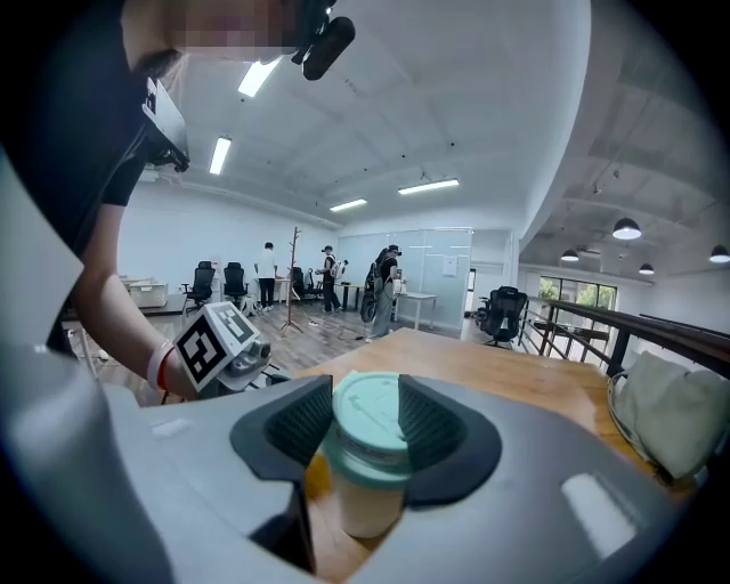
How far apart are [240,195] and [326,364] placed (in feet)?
15.79

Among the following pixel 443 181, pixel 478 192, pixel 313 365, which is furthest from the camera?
pixel 478 192

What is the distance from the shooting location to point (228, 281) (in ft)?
11.41

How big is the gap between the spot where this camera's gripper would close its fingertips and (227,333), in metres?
0.14

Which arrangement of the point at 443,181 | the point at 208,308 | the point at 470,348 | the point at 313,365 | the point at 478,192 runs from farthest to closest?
the point at 478,192 > the point at 443,181 > the point at 313,365 > the point at 470,348 > the point at 208,308

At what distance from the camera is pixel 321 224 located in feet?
17.78

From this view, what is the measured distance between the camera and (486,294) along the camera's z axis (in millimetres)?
4846

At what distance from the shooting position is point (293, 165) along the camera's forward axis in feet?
11.74

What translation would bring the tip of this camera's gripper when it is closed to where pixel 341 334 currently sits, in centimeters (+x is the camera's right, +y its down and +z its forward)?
(-37.4, 67.7, 273.8)

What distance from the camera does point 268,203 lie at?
3929 mm

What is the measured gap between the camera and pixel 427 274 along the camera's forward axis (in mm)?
4053

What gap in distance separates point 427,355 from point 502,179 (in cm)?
451.4

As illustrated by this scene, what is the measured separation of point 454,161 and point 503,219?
1627 mm

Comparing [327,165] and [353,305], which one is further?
[353,305]

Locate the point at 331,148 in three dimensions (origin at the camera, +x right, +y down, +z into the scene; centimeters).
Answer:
(-71.0, -309.9, 306.2)

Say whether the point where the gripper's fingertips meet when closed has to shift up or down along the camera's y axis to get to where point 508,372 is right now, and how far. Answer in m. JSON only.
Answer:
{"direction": "down", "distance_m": 0.216}

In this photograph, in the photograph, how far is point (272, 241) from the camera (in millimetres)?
4352

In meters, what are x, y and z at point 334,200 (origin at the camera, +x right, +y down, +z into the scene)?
(-0.958, -2.990, 5.183)

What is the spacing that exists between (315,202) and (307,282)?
2.51 m

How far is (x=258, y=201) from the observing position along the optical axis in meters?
3.73

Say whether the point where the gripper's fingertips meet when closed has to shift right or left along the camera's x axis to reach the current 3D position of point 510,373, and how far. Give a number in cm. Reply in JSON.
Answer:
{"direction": "right", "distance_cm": 49.1}

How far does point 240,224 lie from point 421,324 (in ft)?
16.89

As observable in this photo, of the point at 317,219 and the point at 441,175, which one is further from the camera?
the point at 317,219

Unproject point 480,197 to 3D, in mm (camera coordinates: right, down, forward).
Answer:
(2667, -2149, 3204)

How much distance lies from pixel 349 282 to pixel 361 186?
2.84 meters

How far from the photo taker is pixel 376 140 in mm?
2788

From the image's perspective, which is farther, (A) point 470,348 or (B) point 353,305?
(B) point 353,305
